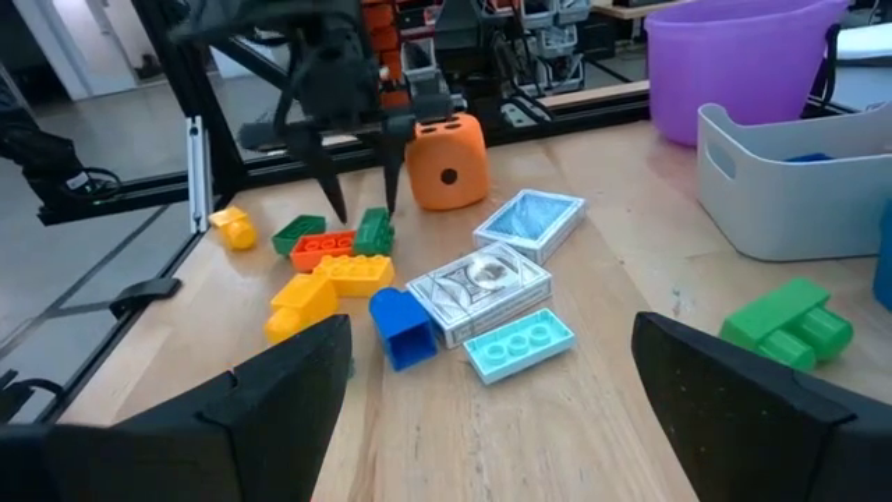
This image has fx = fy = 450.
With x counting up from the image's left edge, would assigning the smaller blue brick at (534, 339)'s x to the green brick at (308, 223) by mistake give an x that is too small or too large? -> too large
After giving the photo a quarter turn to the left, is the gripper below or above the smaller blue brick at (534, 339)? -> below
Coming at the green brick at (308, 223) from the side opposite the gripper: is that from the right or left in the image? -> left
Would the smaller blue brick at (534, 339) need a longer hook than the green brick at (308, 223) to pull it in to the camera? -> no
